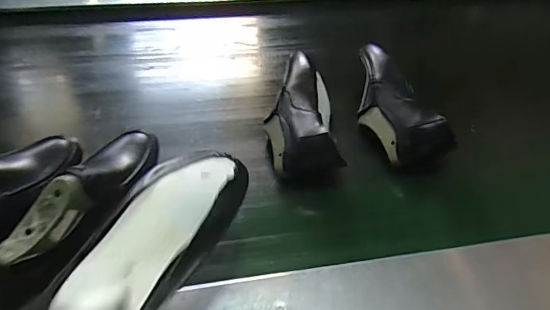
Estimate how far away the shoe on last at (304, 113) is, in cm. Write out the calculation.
Endpoints: (296, 51), (328, 169)
Actual size ≈ 19.7 cm
Apparent size = √((328 - 296)² + (169 - 51)²) = 122 px
Focal length ≈ 440 px
Depth = focal length · actual size / apparent size = 440 · 19.7 / 122 = 71.0 cm
